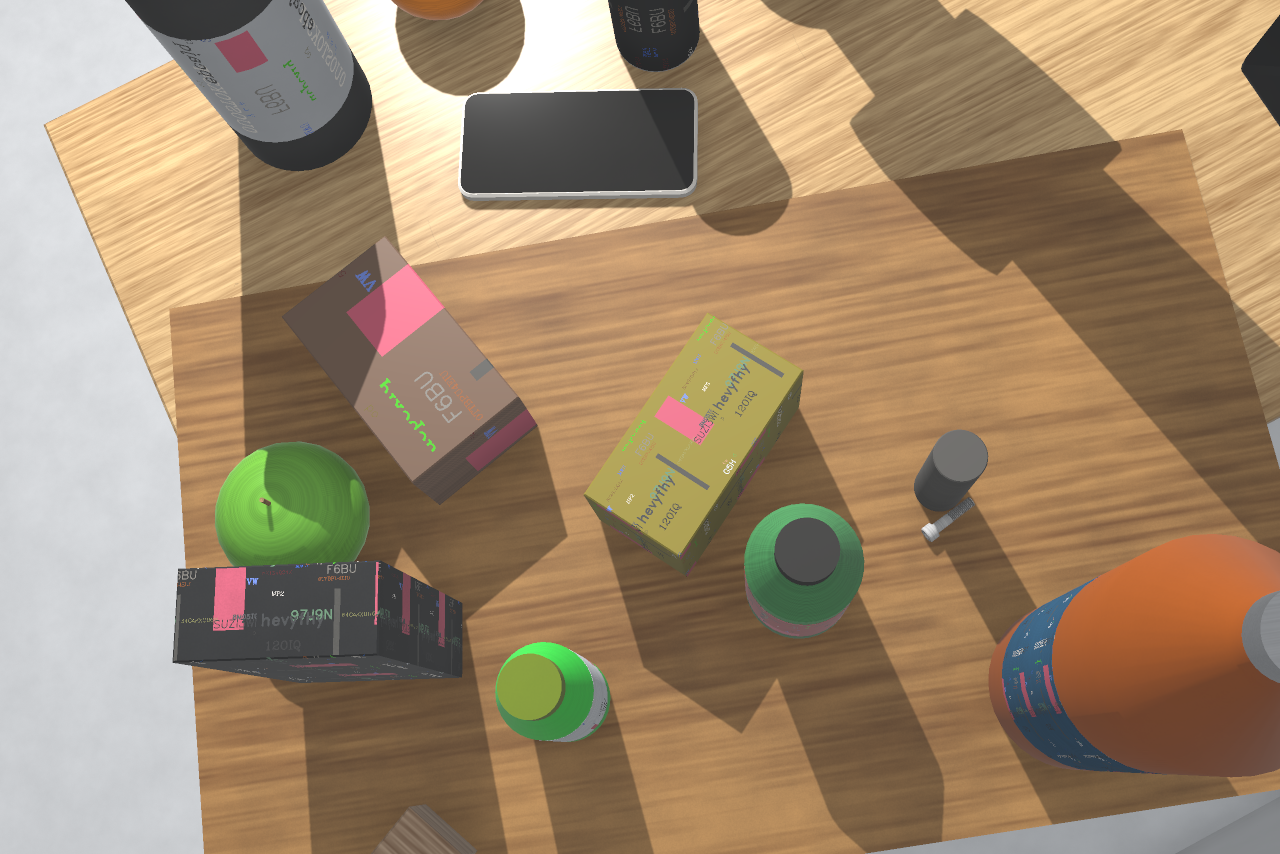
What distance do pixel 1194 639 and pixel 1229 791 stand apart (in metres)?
0.30

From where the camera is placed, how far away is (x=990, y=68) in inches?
31.27

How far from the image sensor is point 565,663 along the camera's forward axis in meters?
0.62

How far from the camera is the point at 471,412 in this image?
0.70m

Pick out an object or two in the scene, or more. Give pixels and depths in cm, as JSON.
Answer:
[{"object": "bottle", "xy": [802, 570], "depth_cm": 59.5}]

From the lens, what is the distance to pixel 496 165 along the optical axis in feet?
2.62

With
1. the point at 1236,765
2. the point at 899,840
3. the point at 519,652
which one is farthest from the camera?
the point at 899,840

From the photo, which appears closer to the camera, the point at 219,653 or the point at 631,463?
the point at 219,653

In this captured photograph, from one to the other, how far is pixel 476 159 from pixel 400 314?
13.6cm

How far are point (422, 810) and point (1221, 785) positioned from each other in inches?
16.59

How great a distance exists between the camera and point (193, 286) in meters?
0.80

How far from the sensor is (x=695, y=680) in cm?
71.7

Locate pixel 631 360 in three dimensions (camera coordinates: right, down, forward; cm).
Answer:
(-0.5, -3.9, 76.6)

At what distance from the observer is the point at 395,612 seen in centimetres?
59.6

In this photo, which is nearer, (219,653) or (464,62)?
(219,653)

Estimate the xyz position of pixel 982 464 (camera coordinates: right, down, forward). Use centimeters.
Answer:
(17.2, 1.9, 65.2)

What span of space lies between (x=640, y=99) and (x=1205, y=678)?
50.0 cm

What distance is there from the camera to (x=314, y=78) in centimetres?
74.0
